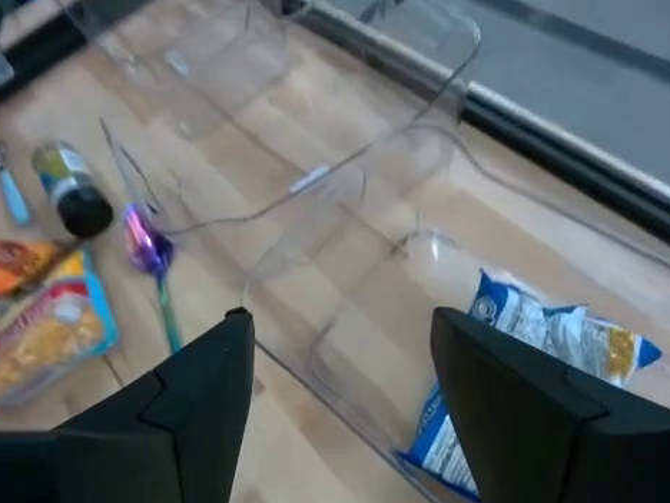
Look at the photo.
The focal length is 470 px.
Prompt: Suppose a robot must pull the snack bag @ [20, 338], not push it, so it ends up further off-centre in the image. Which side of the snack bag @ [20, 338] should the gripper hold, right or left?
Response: left

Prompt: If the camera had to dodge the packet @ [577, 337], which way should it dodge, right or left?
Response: left

